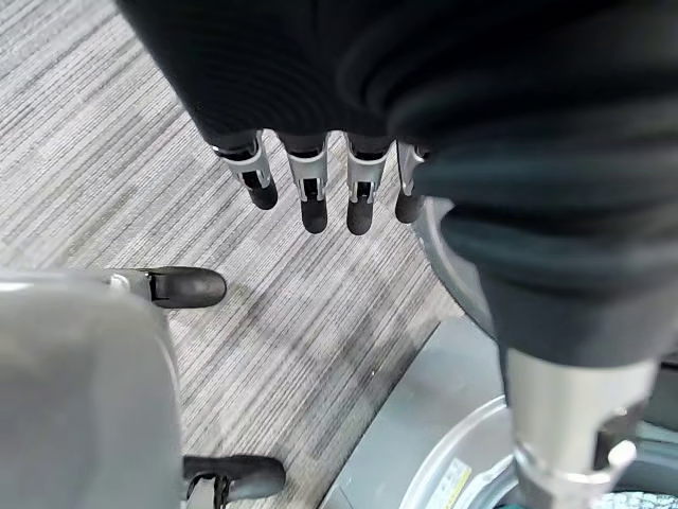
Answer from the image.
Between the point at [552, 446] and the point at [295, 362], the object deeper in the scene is the point at [295, 362].
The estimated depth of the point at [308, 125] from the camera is 8.1 cm.
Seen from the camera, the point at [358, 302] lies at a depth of 56.4 cm.
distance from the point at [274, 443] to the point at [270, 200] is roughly 45.6 cm
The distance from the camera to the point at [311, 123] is 8.0 cm.
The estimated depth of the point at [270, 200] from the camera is 17.8 cm.
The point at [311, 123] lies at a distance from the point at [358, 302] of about 49.2 cm.
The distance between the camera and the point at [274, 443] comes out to 51.2 cm.
